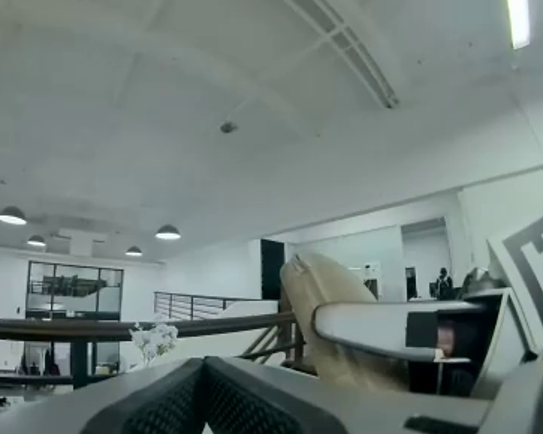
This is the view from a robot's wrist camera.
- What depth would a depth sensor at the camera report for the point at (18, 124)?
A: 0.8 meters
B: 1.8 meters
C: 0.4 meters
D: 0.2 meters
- B
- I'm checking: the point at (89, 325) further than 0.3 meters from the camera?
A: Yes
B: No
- A
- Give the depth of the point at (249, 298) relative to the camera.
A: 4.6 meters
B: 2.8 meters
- A
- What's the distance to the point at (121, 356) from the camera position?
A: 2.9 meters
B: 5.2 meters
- B
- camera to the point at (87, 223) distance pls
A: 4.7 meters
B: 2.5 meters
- A
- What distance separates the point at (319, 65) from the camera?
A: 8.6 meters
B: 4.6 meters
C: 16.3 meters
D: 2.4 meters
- D
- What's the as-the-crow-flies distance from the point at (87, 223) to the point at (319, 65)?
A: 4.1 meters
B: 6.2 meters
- B
